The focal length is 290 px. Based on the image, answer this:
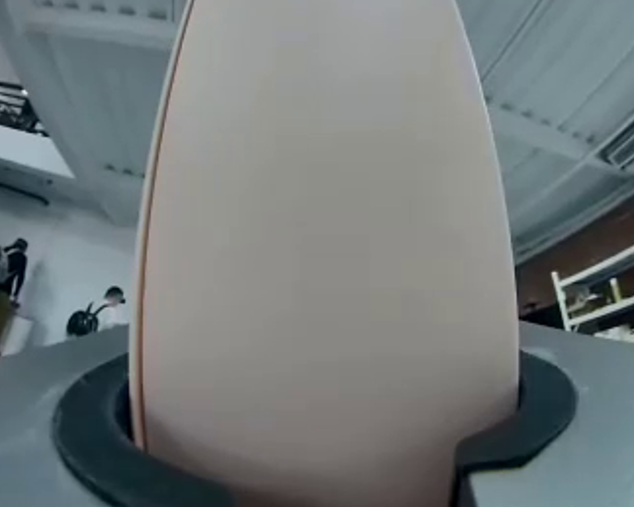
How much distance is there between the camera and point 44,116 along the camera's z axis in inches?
79.03

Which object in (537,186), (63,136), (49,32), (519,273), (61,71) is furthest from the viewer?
(519,273)

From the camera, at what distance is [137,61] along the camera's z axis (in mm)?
1735

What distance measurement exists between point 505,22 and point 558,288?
9.520 feet

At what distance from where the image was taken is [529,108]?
1.94 metres

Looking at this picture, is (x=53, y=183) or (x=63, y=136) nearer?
(x=63, y=136)

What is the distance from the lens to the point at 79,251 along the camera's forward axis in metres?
3.78

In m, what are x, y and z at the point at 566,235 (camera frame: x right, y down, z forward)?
(3.414, -0.029, 3.455)

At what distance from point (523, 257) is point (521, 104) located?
3040 millimetres

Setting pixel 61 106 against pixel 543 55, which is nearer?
pixel 543 55

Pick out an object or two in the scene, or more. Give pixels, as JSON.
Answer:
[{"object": "board", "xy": [319, 231]}]

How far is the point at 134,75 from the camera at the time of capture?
6.099 feet

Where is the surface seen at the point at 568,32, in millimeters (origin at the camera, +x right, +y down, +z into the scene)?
(1767, -1358, 1269)

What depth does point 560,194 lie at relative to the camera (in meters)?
3.03

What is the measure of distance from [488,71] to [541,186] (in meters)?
1.96

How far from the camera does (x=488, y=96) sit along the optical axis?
188.9 cm

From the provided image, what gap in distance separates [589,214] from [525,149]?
1.72 metres

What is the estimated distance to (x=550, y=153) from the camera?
2.42 meters
